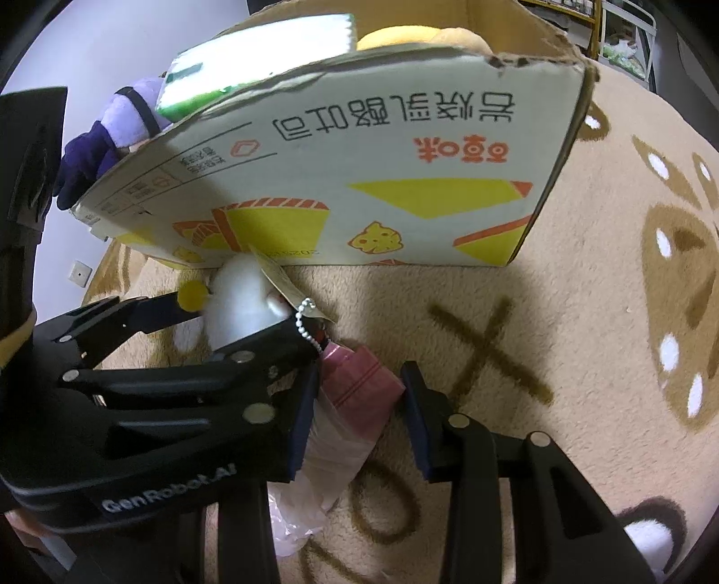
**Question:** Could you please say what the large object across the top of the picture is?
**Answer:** It is an open cardboard box with printed Chinese characters on its side.

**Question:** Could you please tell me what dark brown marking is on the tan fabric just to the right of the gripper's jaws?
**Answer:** An X-shaped cross

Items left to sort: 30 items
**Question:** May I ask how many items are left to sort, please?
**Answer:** 30 items

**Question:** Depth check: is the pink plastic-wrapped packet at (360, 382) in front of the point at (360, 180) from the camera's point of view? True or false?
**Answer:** false

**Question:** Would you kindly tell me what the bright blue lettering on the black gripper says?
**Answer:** The lettering is white; it reads GenRobot.AI

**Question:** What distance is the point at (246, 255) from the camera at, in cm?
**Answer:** 12.6 centimetres

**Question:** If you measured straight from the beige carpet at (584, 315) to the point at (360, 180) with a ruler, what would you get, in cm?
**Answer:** 12.4 centimetres

